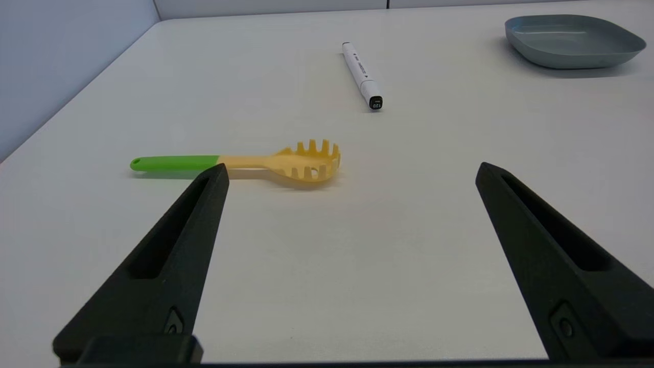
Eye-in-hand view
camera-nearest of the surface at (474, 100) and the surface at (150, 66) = surface at (474, 100)
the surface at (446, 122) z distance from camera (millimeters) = 309
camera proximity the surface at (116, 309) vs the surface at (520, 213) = surface at (116, 309)
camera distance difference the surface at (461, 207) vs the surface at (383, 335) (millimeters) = 61
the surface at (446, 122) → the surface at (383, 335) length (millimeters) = 212
